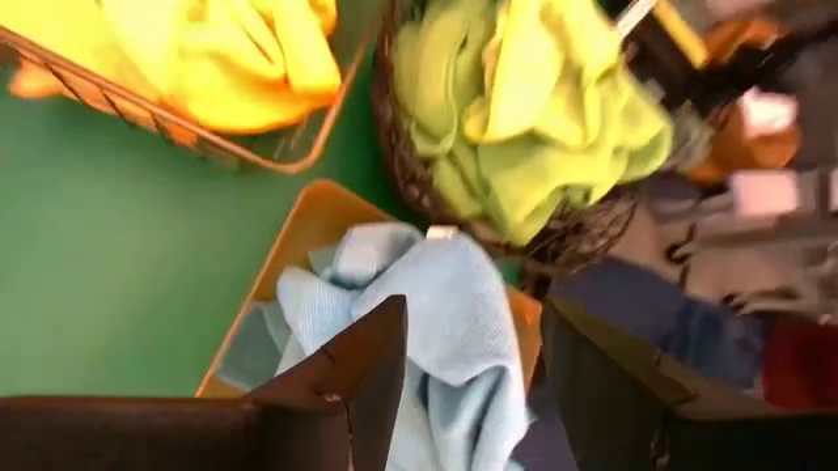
**What movement along the gripper's own three axes takes its tips to the light blue towel at <464, 419>, in cm?**
1 centimetre right, 12 centimetres down and 10 centimetres forward

